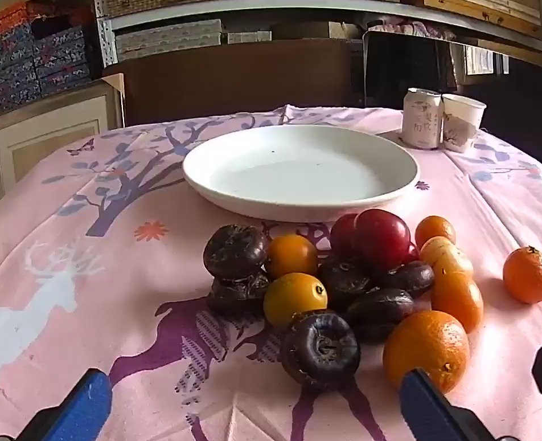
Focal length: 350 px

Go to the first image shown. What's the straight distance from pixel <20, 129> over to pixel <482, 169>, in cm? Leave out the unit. 146.9
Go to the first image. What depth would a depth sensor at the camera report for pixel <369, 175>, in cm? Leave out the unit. 40.4
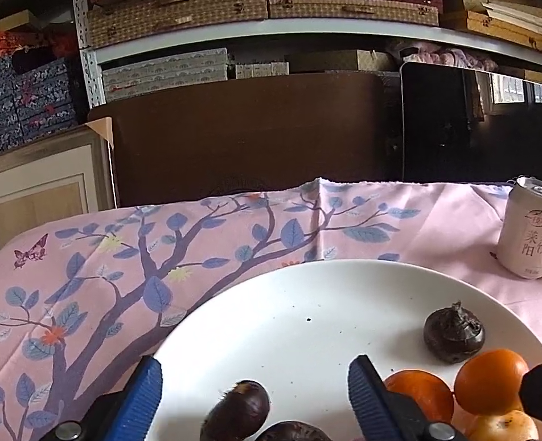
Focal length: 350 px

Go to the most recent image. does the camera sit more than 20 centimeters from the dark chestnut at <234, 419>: No
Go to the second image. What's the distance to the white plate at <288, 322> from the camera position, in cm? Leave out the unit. 25.2
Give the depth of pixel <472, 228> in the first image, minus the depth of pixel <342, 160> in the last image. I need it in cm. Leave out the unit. -72.7
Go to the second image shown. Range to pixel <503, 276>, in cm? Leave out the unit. 29.4
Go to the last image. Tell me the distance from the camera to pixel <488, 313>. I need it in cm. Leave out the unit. 21.2
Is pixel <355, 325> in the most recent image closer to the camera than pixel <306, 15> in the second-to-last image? Yes
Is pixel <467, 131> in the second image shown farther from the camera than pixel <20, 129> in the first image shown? No
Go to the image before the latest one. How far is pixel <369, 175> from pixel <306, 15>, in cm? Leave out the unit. 113.0
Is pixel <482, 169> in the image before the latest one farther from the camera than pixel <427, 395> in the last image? Yes
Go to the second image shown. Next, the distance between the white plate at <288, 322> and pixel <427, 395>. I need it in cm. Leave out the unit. 12.7
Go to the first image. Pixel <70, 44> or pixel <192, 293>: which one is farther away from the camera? pixel <70, 44>
